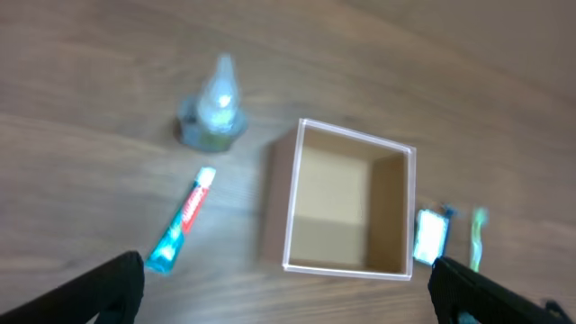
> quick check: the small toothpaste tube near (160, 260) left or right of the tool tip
Left.
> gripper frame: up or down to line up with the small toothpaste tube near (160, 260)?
Down.
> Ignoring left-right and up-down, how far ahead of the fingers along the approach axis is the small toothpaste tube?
21.0 centimetres.
